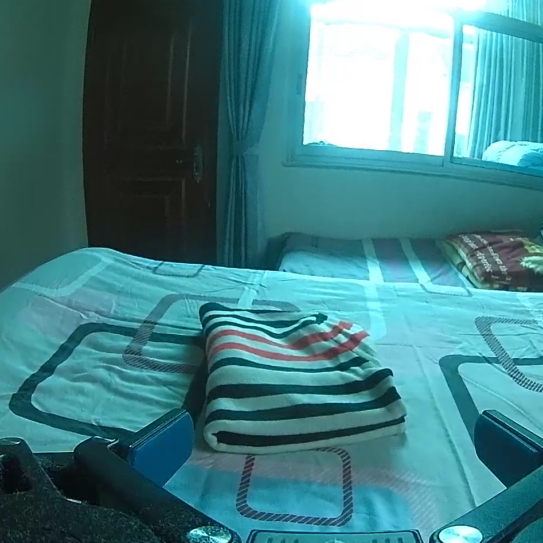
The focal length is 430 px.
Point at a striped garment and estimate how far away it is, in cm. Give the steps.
Position in the image: (295, 378)
Edges: (205, 379), (392, 375)
Span in pixels = sqrt((392 - 205)^2 + (379 - 375)^2) = 187 px
Actual span: about 21.6 cm
Depth = focal length * actual span / span in pixels = 430 * 21.6 / 187 = 49.7 cm
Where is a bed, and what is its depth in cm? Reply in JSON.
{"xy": [478, 372], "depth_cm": 62.7}
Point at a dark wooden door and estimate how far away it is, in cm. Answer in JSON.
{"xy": [157, 109], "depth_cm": 189.3}
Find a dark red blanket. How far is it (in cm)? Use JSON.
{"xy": [501, 261], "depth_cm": 168.6}
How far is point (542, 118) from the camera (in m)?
3.006
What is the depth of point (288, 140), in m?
2.037
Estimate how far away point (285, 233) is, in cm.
219.0
